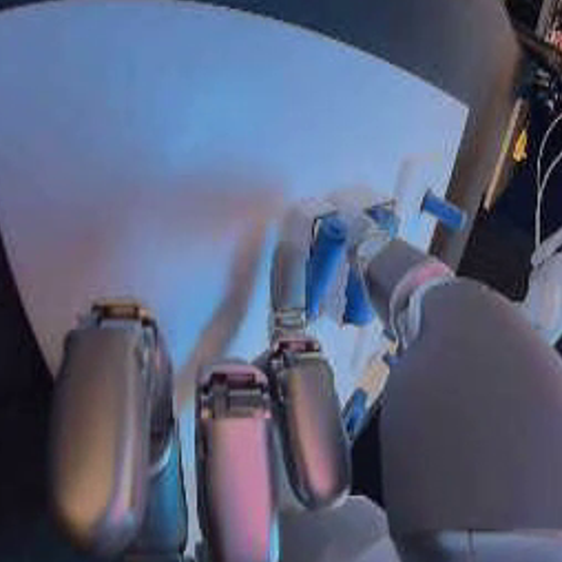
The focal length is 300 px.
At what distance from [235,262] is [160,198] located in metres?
0.041

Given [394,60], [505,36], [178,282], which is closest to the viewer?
[178,282]

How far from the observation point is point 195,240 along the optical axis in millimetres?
107

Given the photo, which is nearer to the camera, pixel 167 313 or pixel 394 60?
pixel 167 313

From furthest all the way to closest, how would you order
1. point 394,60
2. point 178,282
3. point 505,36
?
point 505,36 → point 394,60 → point 178,282

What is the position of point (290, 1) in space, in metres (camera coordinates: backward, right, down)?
(-0.095, -0.001, -0.083)

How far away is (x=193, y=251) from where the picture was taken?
10.8cm

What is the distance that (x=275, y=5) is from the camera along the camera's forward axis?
0.092 m

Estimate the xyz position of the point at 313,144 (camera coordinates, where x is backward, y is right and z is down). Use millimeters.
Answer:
(-132, 13, -50)

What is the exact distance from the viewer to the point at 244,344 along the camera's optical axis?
5.69 inches

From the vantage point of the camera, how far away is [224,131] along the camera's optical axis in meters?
0.099

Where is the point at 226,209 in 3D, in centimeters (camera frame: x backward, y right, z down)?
(-11.2, -2.1, -2.2)

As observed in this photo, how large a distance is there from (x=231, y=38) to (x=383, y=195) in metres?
0.144

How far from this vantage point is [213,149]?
0.099 metres

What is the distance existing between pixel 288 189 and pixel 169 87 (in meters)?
0.064

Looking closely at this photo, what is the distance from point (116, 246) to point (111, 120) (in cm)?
2.9

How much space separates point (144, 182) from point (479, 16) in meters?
0.331

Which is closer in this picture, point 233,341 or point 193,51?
point 193,51

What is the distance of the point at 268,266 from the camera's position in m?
0.139

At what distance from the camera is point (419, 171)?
0.231m

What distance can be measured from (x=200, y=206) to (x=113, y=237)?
0.101 feet

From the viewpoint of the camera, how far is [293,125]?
0.392 ft

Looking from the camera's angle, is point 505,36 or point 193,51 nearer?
point 193,51
